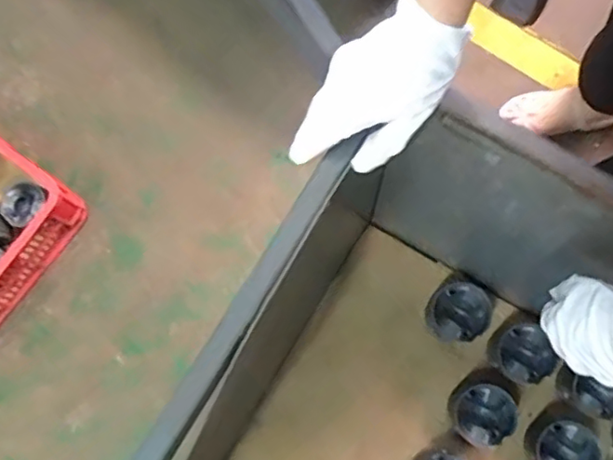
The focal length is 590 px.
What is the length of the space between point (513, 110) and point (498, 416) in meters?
0.624

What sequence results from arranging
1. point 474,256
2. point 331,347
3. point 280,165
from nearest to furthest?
1. point 474,256
2. point 331,347
3. point 280,165

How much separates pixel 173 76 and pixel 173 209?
283 mm

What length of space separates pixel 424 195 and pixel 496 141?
21.6cm

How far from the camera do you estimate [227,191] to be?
46.68 inches

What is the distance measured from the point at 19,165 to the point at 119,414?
482 mm

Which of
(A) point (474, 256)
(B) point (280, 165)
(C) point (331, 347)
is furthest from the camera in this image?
(B) point (280, 165)

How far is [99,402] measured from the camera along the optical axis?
1.073 meters

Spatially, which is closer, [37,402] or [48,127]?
[37,402]

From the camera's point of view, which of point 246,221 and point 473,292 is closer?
point 473,292

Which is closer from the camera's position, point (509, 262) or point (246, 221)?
point (509, 262)

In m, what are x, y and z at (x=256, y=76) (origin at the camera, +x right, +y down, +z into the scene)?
(-0.104, -0.319, 1.226)

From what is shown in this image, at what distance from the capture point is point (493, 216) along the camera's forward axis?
2.144ft

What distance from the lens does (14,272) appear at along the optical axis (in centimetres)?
110.3

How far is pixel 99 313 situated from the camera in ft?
3.650

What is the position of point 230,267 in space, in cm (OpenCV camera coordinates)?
(-14.6, 7.2, 113.1)

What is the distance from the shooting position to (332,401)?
93.1 cm

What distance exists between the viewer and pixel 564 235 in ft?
1.911

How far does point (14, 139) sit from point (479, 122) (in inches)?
39.97

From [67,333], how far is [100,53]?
0.611m

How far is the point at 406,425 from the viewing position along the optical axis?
0.918 meters

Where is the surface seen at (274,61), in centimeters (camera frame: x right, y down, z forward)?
(-6.6, -35.1, 122.7)

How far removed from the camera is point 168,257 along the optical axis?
114.8 cm
